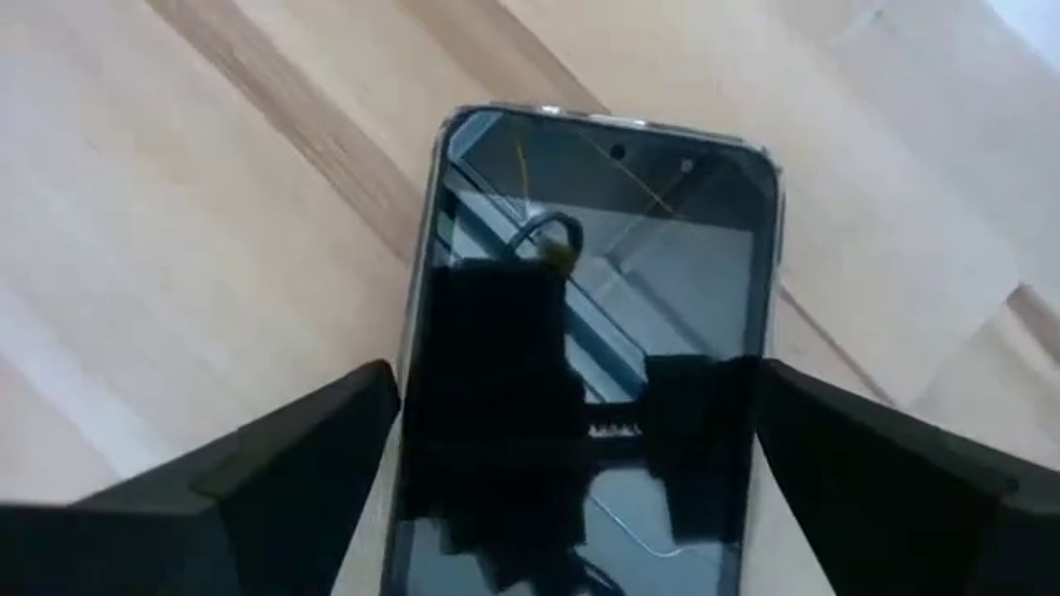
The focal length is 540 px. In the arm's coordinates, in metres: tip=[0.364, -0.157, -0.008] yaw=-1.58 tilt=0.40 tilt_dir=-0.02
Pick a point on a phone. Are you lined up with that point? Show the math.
Phone: pixel (598, 259)
Where the gripper would land: (582, 390)
Offset right in the picture ≈ 0.003 m
Offset up in the picture ≈ 0.026 m
Picture right, in the arm's axes = (cos(yaw), sin(yaw)) = (cos(-1.58), sin(-1.58)) = (-0.009, -1.000)
Picture up, in the arm's axes = (-sin(yaw), cos(yaw)) = (1.000, -0.009)
Move = offset right × picture right + offset up × picture up = 0.003 × (-0.009, -1.000) + 0.026 × (1.000, -0.009) = (0.026, -0.003) m
New position = tip + move = (0.364, -0.157) + (0.026, -0.003) = (0.390, -0.160) m
Distance to move = √(0.026² + (-0.003)²) = 0.026 m
Lined up (within 0.02 m)? 0.026 ≥ 0.02, so no
